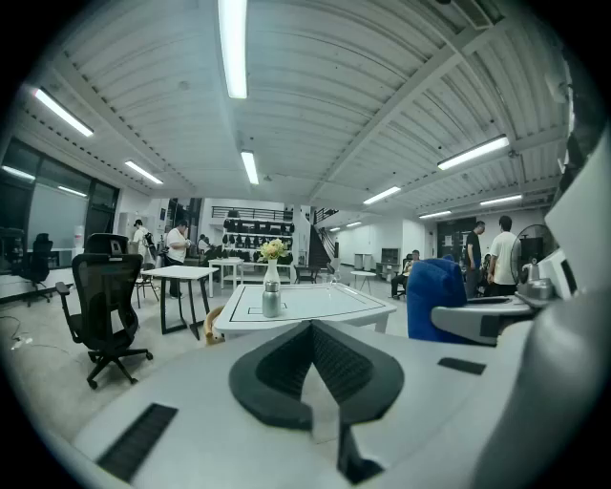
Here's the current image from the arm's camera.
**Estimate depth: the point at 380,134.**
About 169.0 centimetres from the camera.

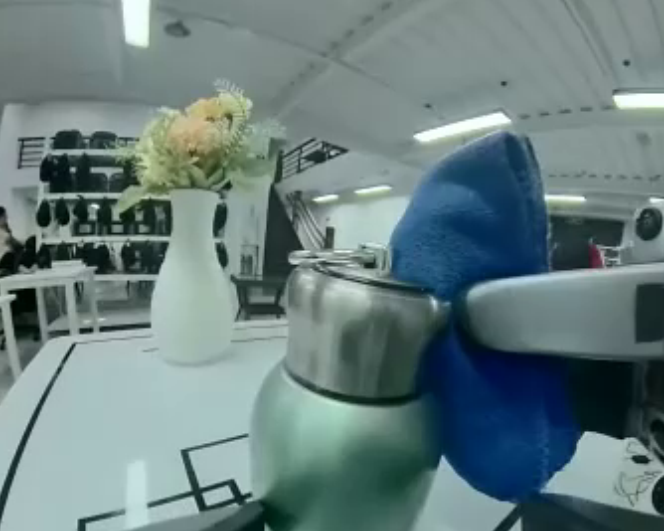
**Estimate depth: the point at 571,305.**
About 7.4 centimetres from the camera.

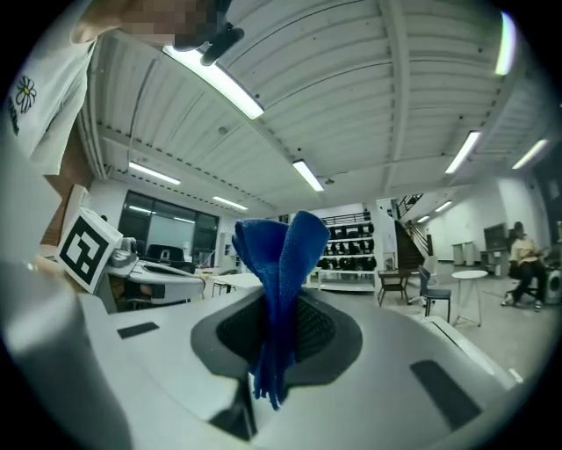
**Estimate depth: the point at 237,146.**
About 205.5 centimetres from the camera.

